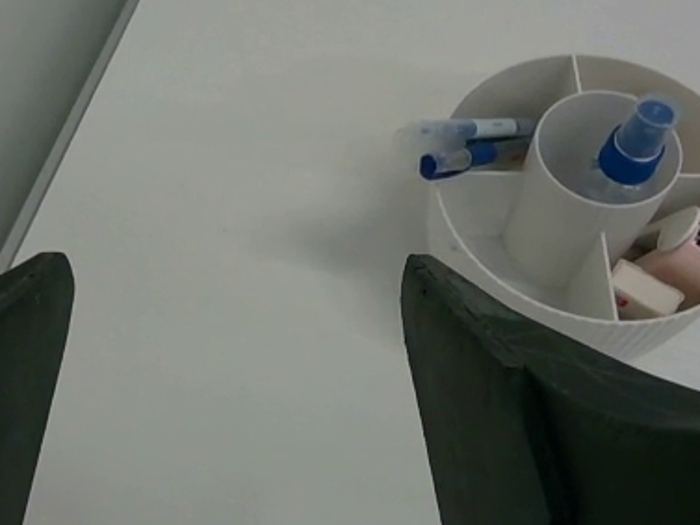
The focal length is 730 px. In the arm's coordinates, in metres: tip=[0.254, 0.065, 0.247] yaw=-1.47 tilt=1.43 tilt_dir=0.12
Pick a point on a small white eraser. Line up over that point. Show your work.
Small white eraser: at (647, 297)
Where the gripper would land: (318, 480)
Gap right in the image ≈ 0.152 m
Gap up in the image ≈ 0.059 m
Image right, in the arm's axes = (cos(yaw), sin(yaw)) = (cos(-1.47), sin(-1.47)) = (0.101, -0.995)
Image up, in the arm's axes = (-sin(yaw), cos(yaw)) = (0.995, 0.101)
Move = gap right × image right + gap up × image up = 0.152 × (0.101, -0.995) + 0.059 × (0.995, 0.101) = (0.074, -0.145) m
Goal = tip + move = (0.254, 0.065) + (0.074, -0.145) = (0.328, -0.080) m
Length of the move = √(0.074² + (-0.145)²) = 0.163 m
Lined up before moving (within 0.02 m)? 0.163 ≥ 0.02, so no
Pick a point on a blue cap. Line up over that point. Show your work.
Blue cap: at (630, 158)
Where the gripper would land: (318, 480)
Gap right in the image ≈ 0.142 m
Gap up in the image ≈ 0.102 m
Image right, in the arm's axes = (cos(yaw), sin(yaw)) = (cos(-1.47), sin(-1.47)) = (0.101, -0.995)
Image up, in the arm's axes = (-sin(yaw), cos(yaw)) = (0.995, 0.101)
Move = gap right × image right + gap up × image up = 0.142 × (0.101, -0.995) + 0.102 × (0.995, 0.101) = (0.116, -0.131) m
Goal = tip + move = (0.254, 0.065) + (0.116, -0.131) = (0.370, -0.066) m
Length of the move = √(0.116² + (-0.131)²) = 0.175 m
Lined up before moving (within 0.02 m)? 0.175 ≥ 0.02, so no
